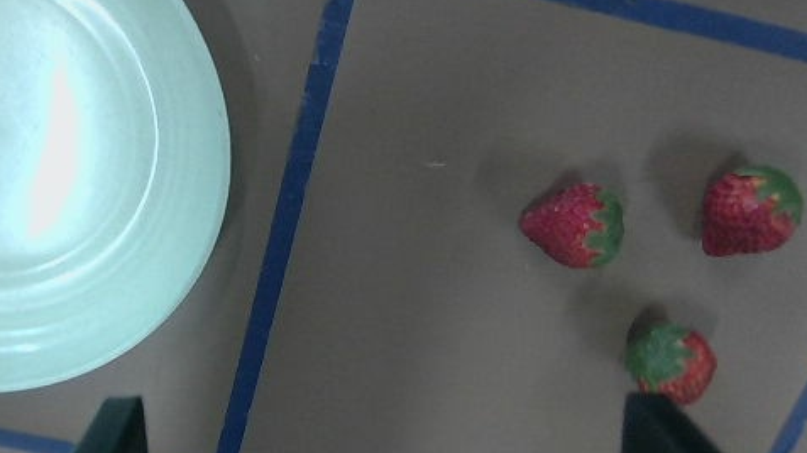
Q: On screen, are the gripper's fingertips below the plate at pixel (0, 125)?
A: yes
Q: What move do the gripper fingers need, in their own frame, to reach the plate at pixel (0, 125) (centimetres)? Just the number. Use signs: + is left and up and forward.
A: 13.3, 4.5, 13.9
